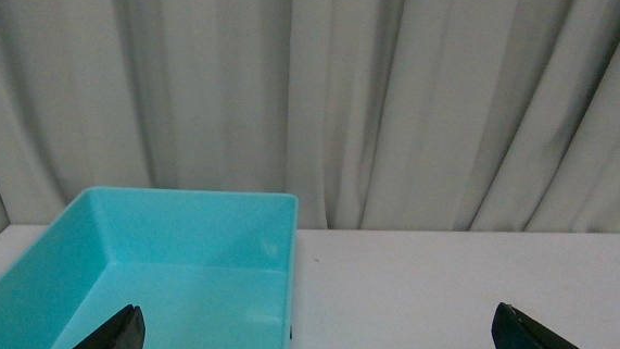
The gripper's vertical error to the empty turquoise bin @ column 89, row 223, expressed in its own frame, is 18.3 cm down.
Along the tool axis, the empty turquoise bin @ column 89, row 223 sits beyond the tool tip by 34.6 cm.
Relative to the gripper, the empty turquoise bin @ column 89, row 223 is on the left.
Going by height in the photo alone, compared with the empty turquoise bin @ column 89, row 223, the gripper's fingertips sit lower.
